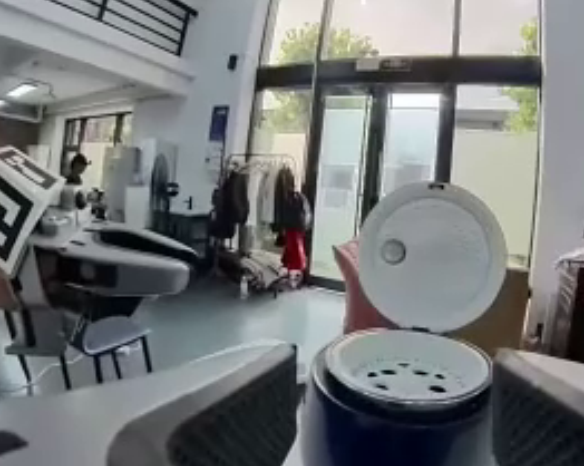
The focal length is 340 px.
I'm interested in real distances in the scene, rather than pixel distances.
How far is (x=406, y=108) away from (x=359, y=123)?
21.93 inches

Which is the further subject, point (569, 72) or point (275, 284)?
point (275, 284)

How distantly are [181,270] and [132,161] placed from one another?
5.022 meters

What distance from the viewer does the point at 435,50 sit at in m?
3.030

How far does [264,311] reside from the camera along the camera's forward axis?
327.7 cm

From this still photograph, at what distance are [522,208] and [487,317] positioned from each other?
4.969 feet

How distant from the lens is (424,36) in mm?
3087

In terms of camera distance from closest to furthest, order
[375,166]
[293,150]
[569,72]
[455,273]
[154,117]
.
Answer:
[455,273] < [569,72] < [375,166] < [293,150] < [154,117]

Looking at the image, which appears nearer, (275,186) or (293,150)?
(275,186)

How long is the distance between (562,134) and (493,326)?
188.5 centimetres

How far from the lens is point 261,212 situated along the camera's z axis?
140.80 inches

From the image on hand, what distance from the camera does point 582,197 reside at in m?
2.179

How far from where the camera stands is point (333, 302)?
11.722 feet

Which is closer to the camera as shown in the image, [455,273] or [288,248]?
[455,273]

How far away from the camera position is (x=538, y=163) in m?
2.501

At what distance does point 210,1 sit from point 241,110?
1948 millimetres

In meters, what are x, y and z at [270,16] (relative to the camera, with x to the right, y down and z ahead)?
(-0.433, -2.921, 4.184)

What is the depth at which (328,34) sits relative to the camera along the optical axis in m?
3.747

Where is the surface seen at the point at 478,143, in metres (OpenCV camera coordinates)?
(1.825, -0.881, 2.919)

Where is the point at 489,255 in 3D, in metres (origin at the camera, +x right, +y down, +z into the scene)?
(0.328, 0.046, 0.505)

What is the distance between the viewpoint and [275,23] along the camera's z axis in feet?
13.758

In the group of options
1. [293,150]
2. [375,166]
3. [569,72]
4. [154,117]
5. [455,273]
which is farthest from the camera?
[154,117]

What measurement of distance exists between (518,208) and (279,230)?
7.930ft
